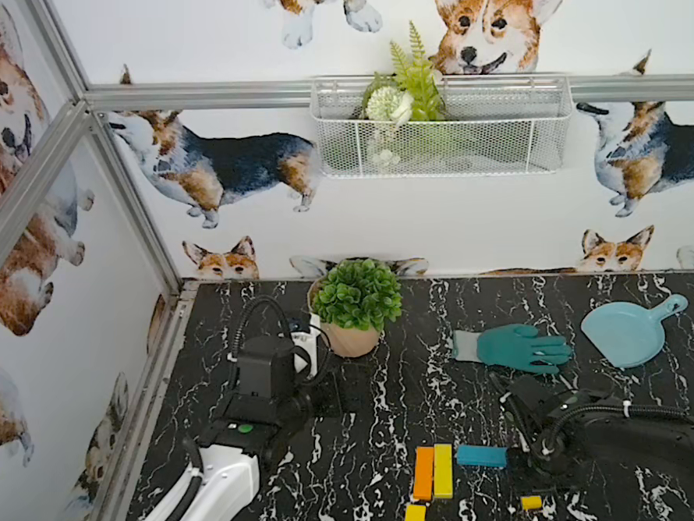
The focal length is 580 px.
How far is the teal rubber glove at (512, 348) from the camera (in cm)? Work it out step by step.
Endpoints: (452, 343), (573, 352)
Physical span: about 22.9 cm
Span in the image = sqrt((573 - 452)^2 + (352 - 343)^2) = 121 px
Distance = focal length * physical span / span in the image = 580 * 22.9 / 121 = 109.8 cm
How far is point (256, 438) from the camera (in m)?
0.62
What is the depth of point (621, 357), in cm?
110.3
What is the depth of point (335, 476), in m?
0.95
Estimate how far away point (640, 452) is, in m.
0.60
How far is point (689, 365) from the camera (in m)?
1.10
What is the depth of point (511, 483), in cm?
83.7
